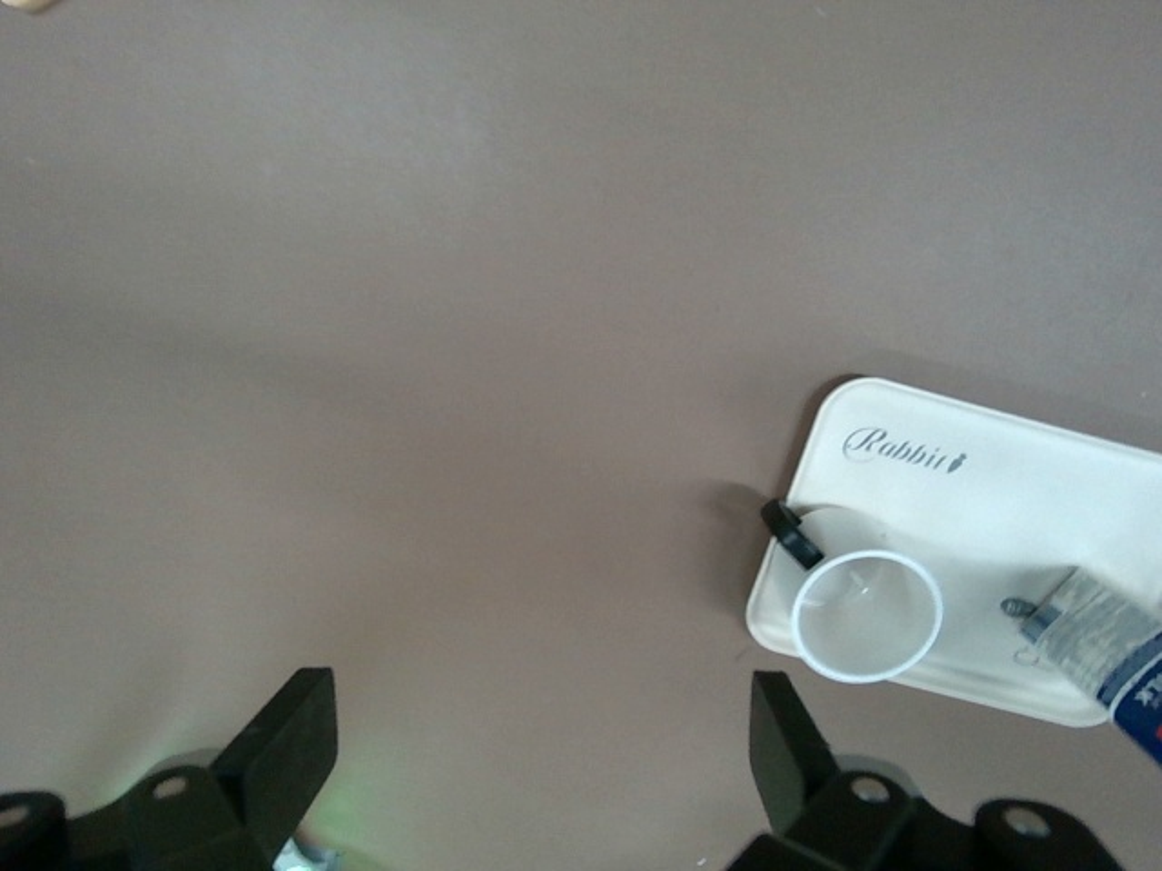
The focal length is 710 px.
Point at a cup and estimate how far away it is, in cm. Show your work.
Pixel: (868, 603)
Edge pixels: (840, 509), (882, 680)
Size in pixels = √((882 − 840)² + (680 − 509)²) = 176 px
Actual size ≈ 11.8 cm
Depth = focal length × actual size ÷ size in pixels = 710 × 11.8 ÷ 176 = 47.6 cm
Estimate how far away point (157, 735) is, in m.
0.606
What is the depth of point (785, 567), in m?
0.514
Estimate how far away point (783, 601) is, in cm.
52.8
